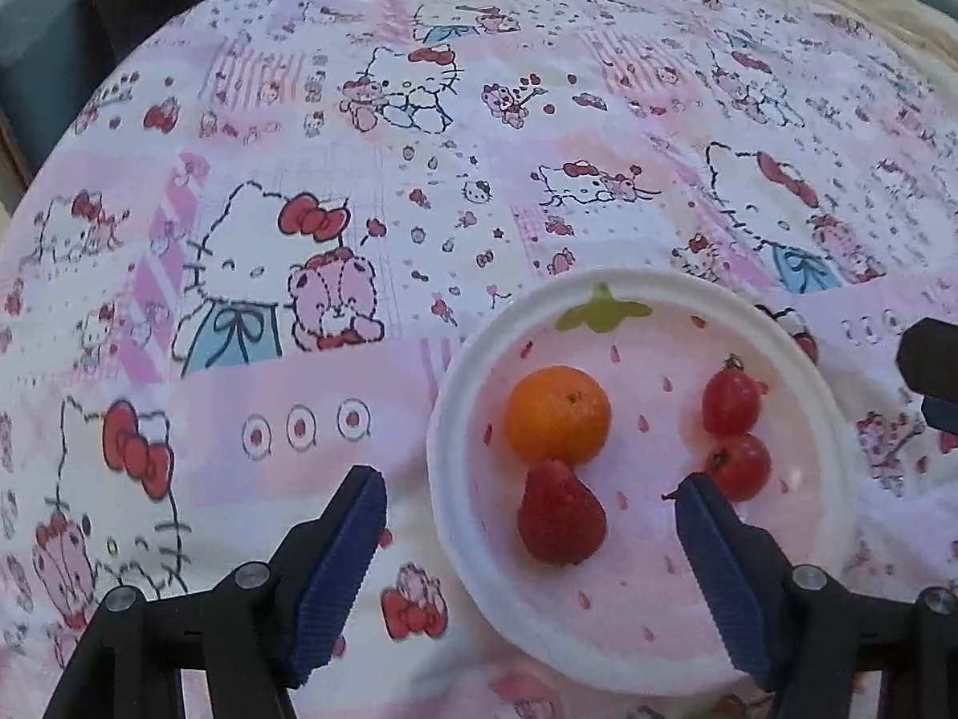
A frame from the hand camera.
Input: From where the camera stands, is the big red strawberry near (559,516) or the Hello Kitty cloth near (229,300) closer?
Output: The big red strawberry, it seems.
